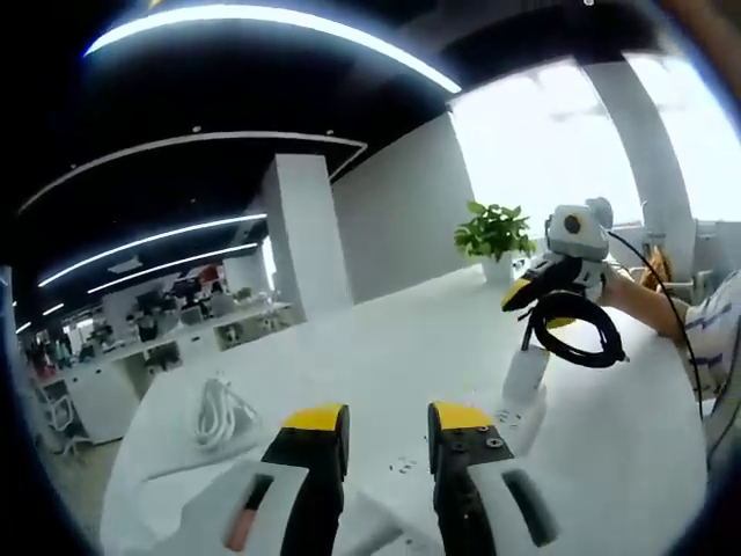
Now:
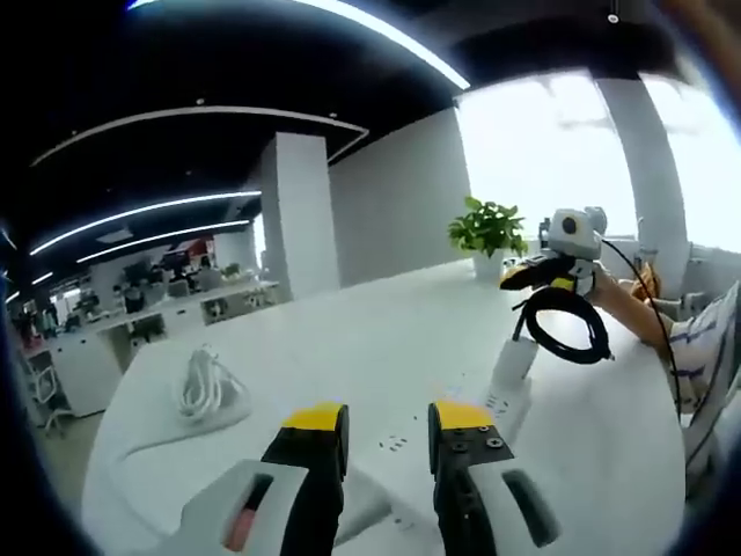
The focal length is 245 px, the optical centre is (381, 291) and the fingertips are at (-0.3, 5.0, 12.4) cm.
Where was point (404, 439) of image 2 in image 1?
[413, 461]
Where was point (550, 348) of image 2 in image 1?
[562, 354]
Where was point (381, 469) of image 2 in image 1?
[391, 492]
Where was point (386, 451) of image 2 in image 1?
[395, 473]
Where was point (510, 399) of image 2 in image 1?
[522, 411]
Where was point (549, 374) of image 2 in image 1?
[562, 381]
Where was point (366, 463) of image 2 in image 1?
[376, 487]
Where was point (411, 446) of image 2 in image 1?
[419, 467]
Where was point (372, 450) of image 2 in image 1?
[382, 473]
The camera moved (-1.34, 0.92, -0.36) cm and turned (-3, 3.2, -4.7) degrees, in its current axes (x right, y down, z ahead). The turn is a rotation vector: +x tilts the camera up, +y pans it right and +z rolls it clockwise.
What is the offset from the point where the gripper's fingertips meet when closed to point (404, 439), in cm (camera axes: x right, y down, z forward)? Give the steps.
In image 1: (413, 461)
Lens distortion: noticeable, but triangulation still works here
With the camera's turn undone = (413, 461) rotated by (3, -3.2, 4.7) degrees = (385, 443)
Shift in x = 385 - 404 = -19 px
Pixels from centre = 385 - 381 = 4 px
Depth = (focal length * move right - pixels from centre * move ahead) / shift = (245 * (-1.34) - 4 * (-0.36)) / (-19) = (-328.3 - (-1.44)) / (-19) = -326.86 / (-19) = 17.2 cm
Right of the camera ~ 1.8 cm
Down from the camera ~ 12.0 cm
From the fingertips = (right, down, depth) - fingertips = (1.8, 12.0, 17.2) - (-0.3, 5.0, 12.4) = (2.1, 7.0, 4.8) cm
Between the fingers? no
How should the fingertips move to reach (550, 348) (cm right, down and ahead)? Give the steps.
In image 1: (562, 354)
Lens distortion: too large to triangulate
Depth by eye ~ 20.3 cm
Right of the camera ~ 17.3 cm
Down from the camera ~ 5.8 cm
From the fingertips = (right, down, depth) - fingertips = (17.3, 5.8, 20.3) - (-0.3, 5.0, 12.4) = (17.6, 0.8, 7.9) cm
Between the fingers? no
